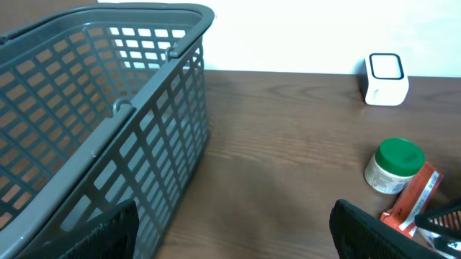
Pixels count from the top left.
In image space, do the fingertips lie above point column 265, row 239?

Yes.

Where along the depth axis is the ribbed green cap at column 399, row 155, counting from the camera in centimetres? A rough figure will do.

It's 37 cm away.

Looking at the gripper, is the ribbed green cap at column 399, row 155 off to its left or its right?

I'd say right.

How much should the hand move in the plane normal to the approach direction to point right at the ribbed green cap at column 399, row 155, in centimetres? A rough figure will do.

You'd move 27 cm to the right and 13 cm down.

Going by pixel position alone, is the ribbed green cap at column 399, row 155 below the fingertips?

No.

